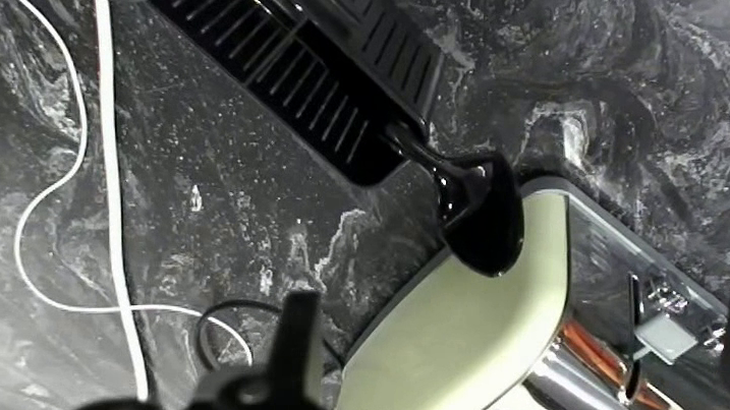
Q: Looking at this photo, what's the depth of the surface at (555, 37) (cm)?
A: 48.7 centimetres
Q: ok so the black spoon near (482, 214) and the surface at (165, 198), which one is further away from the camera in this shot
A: the surface at (165, 198)
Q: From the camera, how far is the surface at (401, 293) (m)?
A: 0.596 metres
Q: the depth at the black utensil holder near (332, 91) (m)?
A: 0.404 metres
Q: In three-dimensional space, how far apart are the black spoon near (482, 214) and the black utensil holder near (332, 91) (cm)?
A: 10.4 centimetres
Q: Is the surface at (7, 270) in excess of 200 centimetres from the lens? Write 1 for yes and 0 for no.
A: 0
